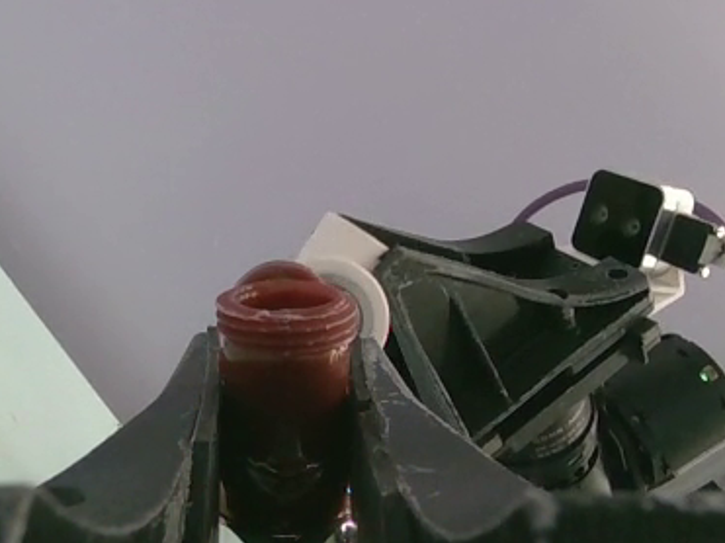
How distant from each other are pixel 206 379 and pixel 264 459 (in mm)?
15

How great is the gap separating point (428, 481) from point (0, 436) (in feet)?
1.942

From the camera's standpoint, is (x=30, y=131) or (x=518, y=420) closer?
(x=518, y=420)

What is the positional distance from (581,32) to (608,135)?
0.114 meters

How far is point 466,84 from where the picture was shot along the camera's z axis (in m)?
0.828

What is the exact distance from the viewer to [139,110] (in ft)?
2.656

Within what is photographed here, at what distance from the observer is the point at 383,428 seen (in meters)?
0.096

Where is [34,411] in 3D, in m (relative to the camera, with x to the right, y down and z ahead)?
(-0.289, 0.123, 0.652)

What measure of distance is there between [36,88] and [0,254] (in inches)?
7.40

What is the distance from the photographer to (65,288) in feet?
2.733

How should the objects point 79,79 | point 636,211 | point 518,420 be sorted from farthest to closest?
point 79,79 → point 636,211 → point 518,420

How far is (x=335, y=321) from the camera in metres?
0.110

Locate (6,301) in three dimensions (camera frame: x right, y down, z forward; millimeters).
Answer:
(-349, 30, 724)

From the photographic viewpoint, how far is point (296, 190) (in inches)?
32.89

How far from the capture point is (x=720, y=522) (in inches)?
1.36

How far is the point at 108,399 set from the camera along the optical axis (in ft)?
2.811

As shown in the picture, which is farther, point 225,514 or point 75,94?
point 75,94

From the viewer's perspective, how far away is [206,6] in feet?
2.615

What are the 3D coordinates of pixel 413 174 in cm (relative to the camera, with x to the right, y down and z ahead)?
(5.4, -10.6, 84.1)

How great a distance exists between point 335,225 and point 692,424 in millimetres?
208

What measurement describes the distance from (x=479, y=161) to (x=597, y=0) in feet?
0.676

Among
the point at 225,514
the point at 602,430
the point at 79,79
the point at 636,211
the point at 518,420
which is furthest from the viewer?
the point at 79,79

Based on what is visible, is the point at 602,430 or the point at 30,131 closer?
the point at 602,430
